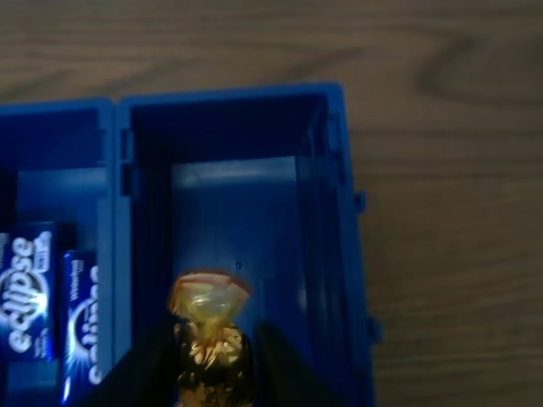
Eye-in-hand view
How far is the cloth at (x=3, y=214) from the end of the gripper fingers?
I don't see the cloth anywhere in the frame.
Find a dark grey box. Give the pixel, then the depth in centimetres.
No dark grey box in view, so I can't say.
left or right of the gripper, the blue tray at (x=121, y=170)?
Confirmed: left.
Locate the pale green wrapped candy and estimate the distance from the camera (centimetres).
This image doesn't seem to have a pale green wrapped candy in it.
